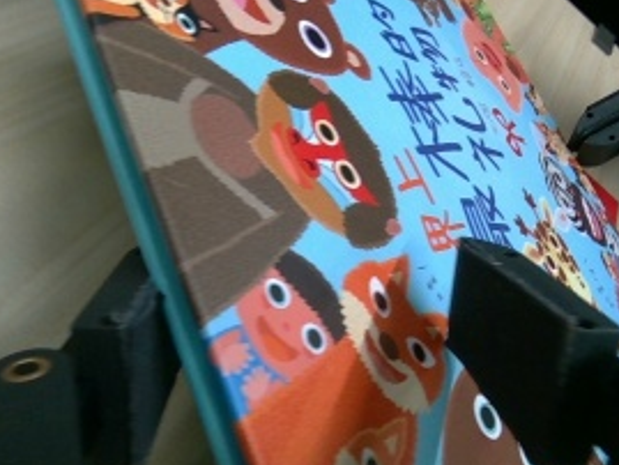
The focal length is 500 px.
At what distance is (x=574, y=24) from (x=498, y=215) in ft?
1.242

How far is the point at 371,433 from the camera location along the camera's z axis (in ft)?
0.258

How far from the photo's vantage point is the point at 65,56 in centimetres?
17.3

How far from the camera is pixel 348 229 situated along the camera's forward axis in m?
0.097

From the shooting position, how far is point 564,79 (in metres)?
0.389

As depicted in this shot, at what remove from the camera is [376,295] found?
9.4 cm

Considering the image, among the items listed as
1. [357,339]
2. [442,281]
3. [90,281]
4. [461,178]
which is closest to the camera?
[357,339]

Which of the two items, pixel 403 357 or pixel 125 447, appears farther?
pixel 403 357

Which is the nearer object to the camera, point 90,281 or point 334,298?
point 334,298

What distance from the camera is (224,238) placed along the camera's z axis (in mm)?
75

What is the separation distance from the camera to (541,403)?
0.247 feet

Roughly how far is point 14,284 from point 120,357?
0.285ft

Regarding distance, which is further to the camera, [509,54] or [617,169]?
[617,169]

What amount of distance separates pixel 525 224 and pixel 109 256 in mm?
143

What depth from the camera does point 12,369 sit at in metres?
0.060

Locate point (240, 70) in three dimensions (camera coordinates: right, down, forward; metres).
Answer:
(-0.014, -0.031, 0.096)

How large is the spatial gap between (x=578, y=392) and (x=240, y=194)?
0.058 meters

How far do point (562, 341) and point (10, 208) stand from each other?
14.1 centimetres

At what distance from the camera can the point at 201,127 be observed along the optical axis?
0.271 ft

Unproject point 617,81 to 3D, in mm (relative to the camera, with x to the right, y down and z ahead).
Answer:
(260, -128, 441)

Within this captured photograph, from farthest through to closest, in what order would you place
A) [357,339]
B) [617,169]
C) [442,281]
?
[617,169] > [442,281] > [357,339]

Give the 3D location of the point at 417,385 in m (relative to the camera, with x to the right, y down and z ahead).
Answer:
(0.019, 0.028, 0.091)

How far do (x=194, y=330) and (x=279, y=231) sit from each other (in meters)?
0.024
